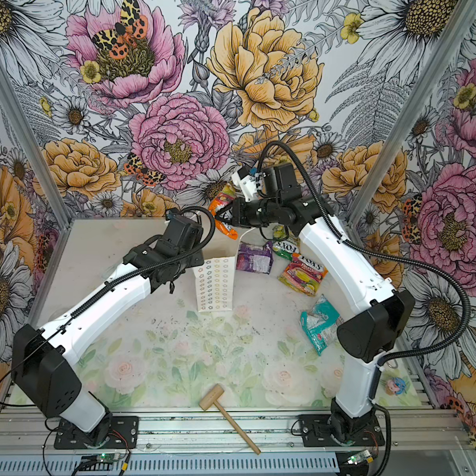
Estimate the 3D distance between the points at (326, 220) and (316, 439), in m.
0.561
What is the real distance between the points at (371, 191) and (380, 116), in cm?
28.9
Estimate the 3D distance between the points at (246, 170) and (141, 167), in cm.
49.7
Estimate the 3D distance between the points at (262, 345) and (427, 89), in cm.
87.4
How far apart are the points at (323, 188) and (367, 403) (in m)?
0.787
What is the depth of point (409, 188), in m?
0.955
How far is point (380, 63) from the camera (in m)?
0.838
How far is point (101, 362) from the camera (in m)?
0.869
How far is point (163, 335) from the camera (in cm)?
92.3
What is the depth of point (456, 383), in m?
0.792
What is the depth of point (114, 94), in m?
0.898
